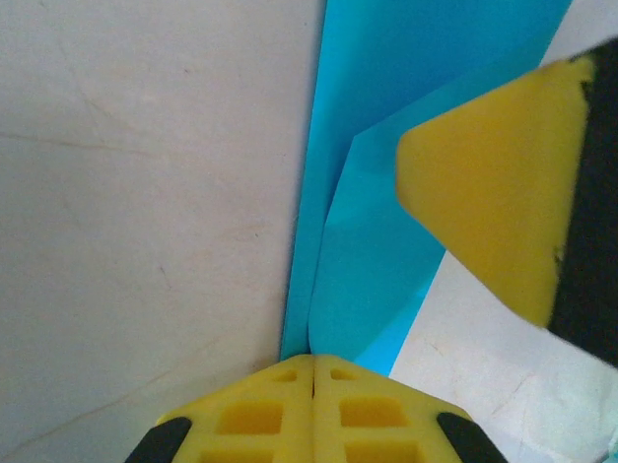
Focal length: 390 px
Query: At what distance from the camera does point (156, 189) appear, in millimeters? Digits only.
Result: 69
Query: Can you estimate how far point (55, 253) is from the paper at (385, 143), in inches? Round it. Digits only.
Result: 3
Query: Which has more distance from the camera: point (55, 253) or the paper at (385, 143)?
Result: paper at (385, 143)
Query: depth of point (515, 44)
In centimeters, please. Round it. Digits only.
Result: 13
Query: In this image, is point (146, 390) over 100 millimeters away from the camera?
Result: no
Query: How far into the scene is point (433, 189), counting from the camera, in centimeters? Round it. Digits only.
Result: 7
